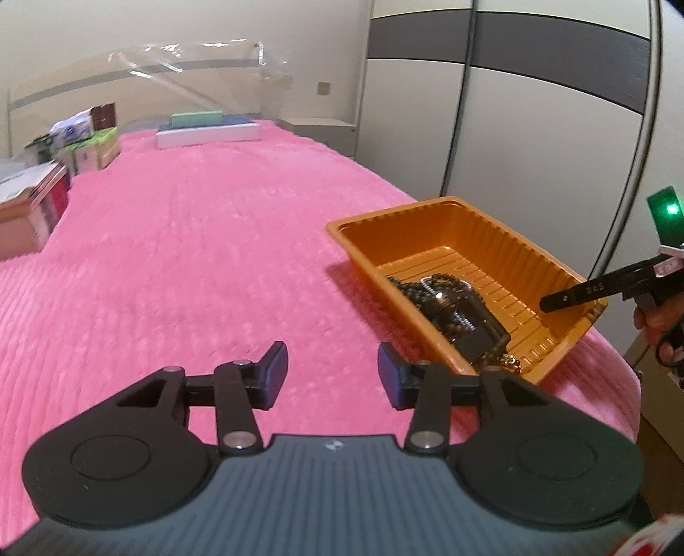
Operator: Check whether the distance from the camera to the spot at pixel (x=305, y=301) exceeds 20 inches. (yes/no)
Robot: No.
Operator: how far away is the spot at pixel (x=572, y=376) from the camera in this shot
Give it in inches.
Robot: Roughly 9.7 inches from the viewpoint.
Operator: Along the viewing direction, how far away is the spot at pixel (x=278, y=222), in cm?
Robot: Depth: 46.2 centimetres.
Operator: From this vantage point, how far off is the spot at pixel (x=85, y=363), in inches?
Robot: Estimated at 8.3 inches.
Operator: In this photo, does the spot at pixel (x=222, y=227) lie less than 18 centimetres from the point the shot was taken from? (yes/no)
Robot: No.
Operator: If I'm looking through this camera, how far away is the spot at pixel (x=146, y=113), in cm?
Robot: 132.7 centimetres from the camera.
